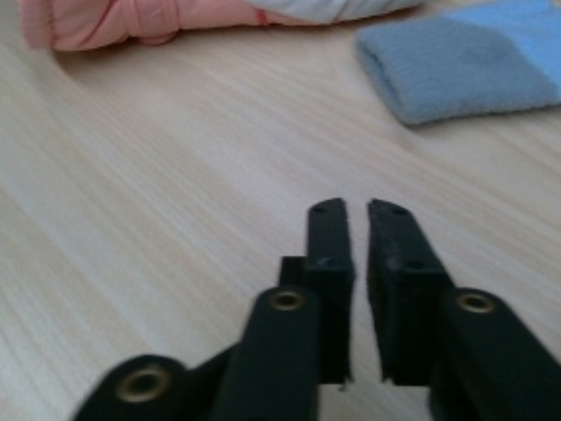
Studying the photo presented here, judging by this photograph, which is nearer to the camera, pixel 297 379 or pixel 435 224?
pixel 297 379

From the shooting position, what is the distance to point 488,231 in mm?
145

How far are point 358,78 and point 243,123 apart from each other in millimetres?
56

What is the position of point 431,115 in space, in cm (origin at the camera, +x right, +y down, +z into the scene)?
(6.0, -3.8, 16.2)

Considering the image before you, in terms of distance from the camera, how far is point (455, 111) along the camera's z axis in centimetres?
16.4

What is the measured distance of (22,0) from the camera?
6.31 inches

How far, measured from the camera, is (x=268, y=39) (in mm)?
203

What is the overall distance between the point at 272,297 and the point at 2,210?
0.139 m

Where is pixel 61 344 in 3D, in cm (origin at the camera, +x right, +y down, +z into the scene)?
(-6.8, 4.2, 13.8)

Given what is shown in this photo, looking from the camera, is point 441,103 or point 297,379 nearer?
point 297,379

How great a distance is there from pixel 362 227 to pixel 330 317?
0.073m

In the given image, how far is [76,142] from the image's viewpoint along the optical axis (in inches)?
7.03

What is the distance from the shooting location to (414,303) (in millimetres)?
72

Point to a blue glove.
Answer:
[525,59]

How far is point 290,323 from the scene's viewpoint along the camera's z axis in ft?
0.211

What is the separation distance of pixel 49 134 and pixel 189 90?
60 millimetres

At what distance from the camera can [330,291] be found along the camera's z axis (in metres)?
0.074

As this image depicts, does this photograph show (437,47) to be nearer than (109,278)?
No
